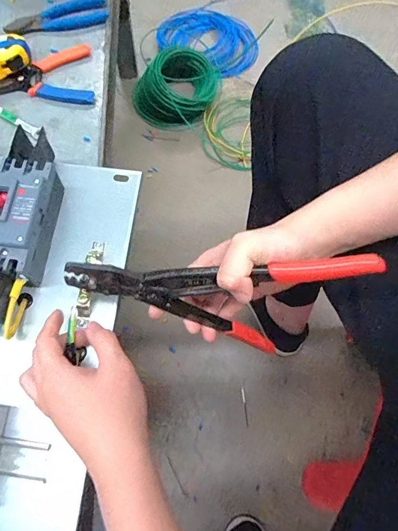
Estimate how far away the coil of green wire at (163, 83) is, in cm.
101.9
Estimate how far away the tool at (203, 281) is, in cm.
37.8
